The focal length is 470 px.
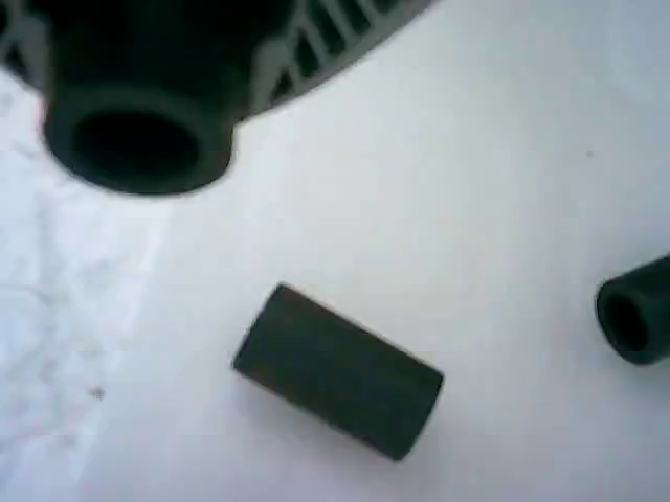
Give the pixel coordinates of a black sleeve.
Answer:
(337, 371)

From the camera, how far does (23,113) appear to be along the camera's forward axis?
212 millimetres

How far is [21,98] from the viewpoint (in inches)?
8.27

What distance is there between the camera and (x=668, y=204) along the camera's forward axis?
0.711 ft
